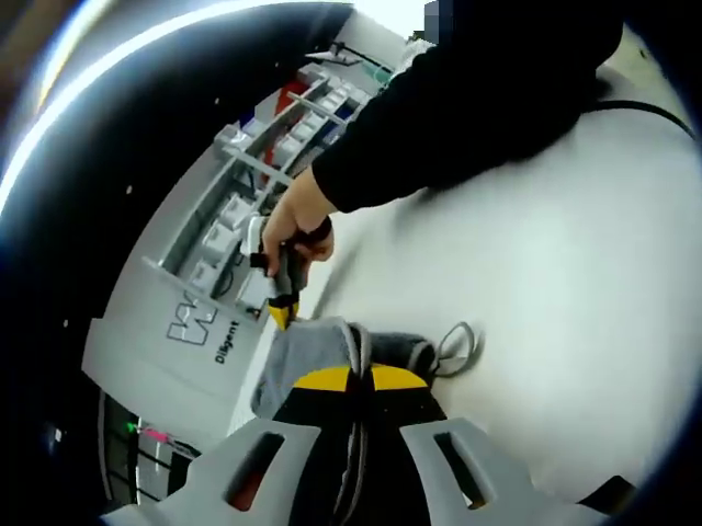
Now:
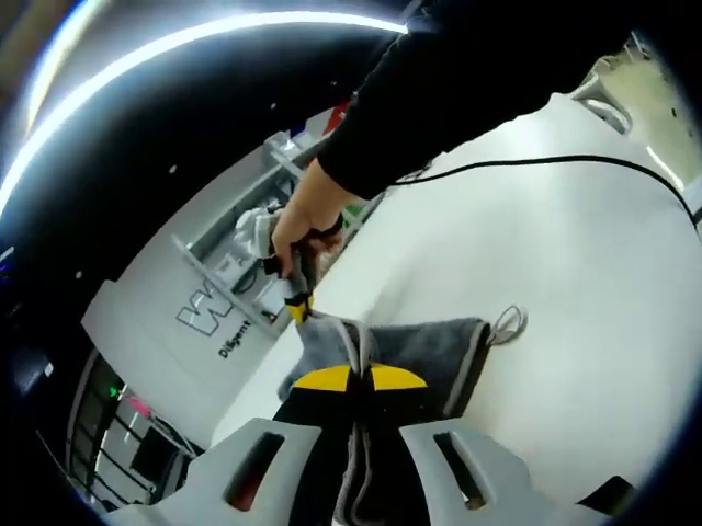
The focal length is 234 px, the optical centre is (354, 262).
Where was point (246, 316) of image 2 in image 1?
[231, 317]
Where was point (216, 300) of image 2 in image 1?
[201, 309]
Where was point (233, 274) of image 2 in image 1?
[208, 279]
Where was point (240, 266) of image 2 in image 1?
[215, 269]
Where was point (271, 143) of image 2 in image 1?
[221, 138]
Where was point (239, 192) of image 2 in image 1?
[199, 194]
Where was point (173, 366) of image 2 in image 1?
[176, 385]
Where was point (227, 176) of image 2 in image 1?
[185, 182]
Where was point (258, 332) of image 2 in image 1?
[246, 330]
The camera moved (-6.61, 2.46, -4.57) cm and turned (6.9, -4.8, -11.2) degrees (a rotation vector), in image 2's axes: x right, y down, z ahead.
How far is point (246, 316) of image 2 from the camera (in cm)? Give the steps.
Match in image 1: (231, 317)
Lens distortion: too large to triangulate
Estimated depth ≈ 240.5 cm
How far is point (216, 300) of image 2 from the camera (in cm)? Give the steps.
Match in image 1: (201, 309)
Lens distortion: too large to triangulate
Estimated depth ≈ 228.7 cm
